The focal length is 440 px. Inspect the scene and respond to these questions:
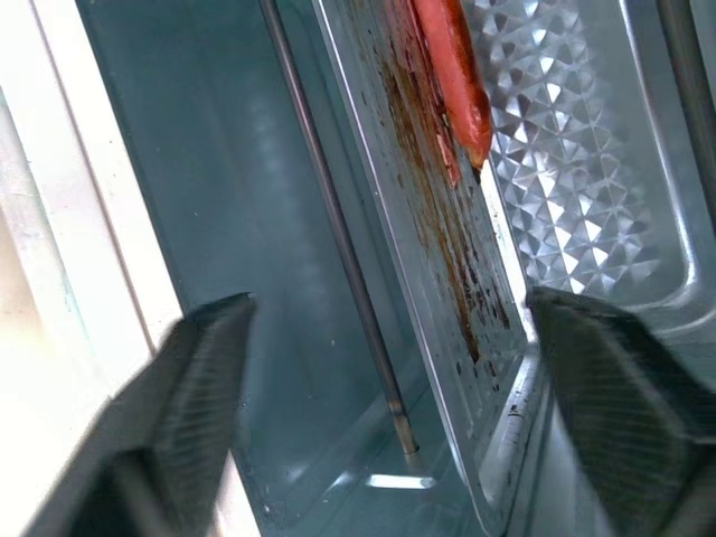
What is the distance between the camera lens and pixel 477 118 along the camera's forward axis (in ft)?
0.74

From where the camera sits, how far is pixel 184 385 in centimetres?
6.7

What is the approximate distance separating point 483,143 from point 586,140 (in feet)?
0.23

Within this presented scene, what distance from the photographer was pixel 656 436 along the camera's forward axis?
6.1cm

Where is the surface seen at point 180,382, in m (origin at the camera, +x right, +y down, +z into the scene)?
(-0.026, 0.017, 0.067)

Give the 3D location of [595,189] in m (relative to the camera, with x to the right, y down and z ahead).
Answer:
(0.145, -0.047, 0.259)

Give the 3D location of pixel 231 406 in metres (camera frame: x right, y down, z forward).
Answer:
(-0.024, 0.027, 0.087)

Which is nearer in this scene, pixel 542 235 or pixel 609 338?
pixel 609 338

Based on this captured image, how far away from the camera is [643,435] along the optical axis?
0.06 m

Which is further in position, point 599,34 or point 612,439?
point 599,34

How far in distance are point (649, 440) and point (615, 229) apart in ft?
0.76

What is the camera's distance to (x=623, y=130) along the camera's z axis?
0.25 meters

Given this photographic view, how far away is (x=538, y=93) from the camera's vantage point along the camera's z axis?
261 mm

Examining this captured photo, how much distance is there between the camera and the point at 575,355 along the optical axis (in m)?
0.08

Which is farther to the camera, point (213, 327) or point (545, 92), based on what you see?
point (545, 92)

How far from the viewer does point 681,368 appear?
0.07 m

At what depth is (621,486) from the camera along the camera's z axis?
0.226ft

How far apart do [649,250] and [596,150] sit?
0.214 ft

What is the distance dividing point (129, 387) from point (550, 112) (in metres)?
0.27

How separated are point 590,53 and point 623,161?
0.06 m

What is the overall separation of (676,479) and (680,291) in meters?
0.24
